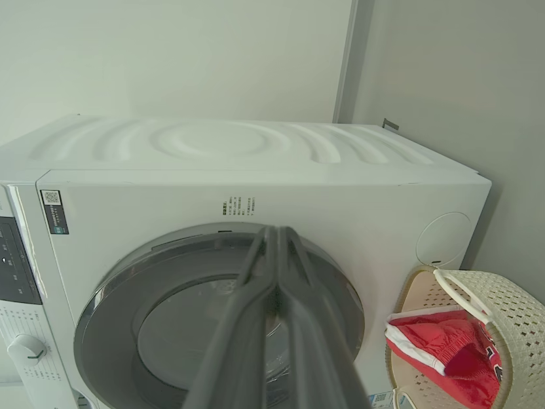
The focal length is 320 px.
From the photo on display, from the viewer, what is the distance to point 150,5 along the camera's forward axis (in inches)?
34.11

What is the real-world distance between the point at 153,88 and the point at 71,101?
23.1cm

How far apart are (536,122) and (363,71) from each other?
650mm

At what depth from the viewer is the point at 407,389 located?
0.539 meters

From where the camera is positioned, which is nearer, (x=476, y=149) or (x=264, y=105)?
(x=476, y=149)

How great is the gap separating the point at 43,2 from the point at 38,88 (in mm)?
211

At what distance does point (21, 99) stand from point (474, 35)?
1092mm

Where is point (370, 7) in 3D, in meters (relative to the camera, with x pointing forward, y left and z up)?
(0.990, -0.284, 0.572)

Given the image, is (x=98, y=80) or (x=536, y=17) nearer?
(x=536, y=17)

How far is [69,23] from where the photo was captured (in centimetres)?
85.1

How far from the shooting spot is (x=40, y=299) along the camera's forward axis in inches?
15.96

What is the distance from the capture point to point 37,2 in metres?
0.826

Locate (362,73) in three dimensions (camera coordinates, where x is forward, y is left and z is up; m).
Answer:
(1.051, -0.279, 0.408)

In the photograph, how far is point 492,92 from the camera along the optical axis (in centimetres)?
55.6

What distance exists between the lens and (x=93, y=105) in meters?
0.920

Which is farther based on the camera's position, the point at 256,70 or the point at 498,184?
the point at 256,70

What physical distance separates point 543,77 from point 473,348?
0.393m

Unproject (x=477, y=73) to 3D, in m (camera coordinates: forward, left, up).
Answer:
(0.591, -0.361, 0.230)

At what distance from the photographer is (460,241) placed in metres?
0.502

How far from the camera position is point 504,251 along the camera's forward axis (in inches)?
19.72

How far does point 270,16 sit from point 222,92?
0.236 metres
